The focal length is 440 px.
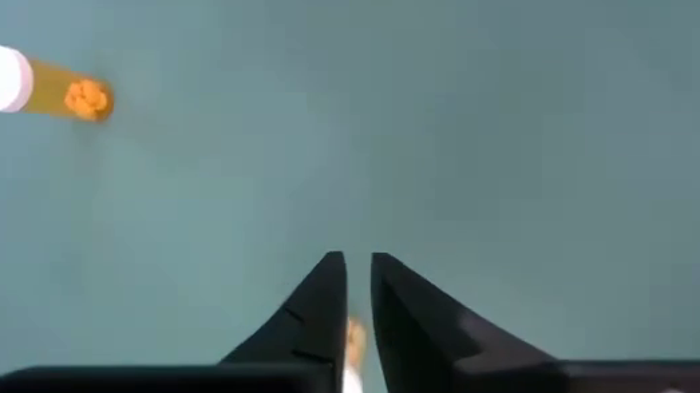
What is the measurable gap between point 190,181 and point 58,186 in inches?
3.16

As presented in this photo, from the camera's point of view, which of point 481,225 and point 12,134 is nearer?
point 481,225

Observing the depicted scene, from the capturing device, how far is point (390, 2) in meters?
0.201

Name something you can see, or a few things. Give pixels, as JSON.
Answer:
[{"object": "orange bottle", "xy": [350, 364]}]

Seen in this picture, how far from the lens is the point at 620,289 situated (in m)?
0.193

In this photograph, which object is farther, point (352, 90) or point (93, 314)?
point (93, 314)

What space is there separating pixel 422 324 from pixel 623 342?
0.168 metres

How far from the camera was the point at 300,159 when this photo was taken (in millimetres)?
209

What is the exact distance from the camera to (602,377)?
1.44 inches

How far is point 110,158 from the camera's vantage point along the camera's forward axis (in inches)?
8.86

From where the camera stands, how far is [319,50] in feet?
0.676

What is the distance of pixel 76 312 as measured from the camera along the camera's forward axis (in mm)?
230

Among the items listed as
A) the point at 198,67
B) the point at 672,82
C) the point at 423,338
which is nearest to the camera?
the point at 423,338

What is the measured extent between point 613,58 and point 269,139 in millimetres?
154

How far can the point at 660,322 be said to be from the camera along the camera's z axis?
191 mm

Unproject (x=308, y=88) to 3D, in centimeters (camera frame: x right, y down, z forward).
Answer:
(-2.0, -5.1, 20.8)

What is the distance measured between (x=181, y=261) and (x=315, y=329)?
6.85 inches

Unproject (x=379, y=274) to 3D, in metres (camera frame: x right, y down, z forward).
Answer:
(0.006, 0.017, 0.095)
